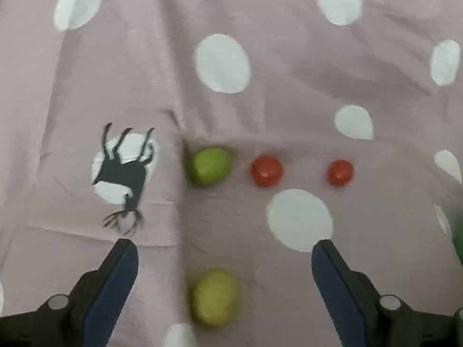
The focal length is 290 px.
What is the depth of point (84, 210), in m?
0.23
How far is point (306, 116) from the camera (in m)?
0.34
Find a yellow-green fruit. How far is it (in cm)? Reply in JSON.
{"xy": [216, 292], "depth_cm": 18.0}
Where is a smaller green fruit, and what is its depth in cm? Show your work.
Position in the image: (210, 164)
Edge pixels: (204, 149), (215, 183)
Size in the image = sqrt((215 - 204)^2 + (183 - 149)^2) = 36 px
Physical size: about 3.3 cm
Distance = focal length * physical size / size in the image = 290 * 3.3 / 36 = 26.6 cm
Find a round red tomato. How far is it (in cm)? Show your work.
Position in the image: (266, 170)
Edge pixels: (250, 170), (283, 170)
Size in the image = 283 - 250 = 33 px
Physical size: about 3.2 cm
Distance = focal length * physical size / size in the image = 290 * 3.2 / 33 = 28.1 cm
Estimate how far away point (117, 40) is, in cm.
25.5
